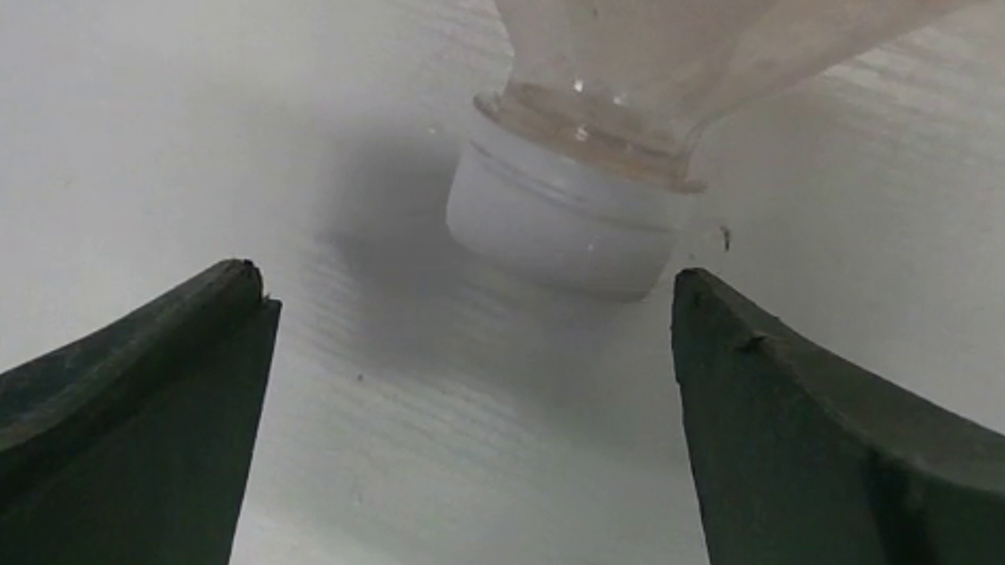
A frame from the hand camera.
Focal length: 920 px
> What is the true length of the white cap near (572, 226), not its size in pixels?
1.1in
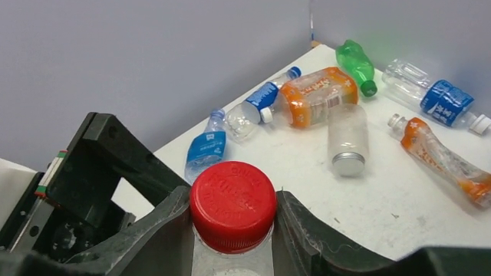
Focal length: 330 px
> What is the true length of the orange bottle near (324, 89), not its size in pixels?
6.2in
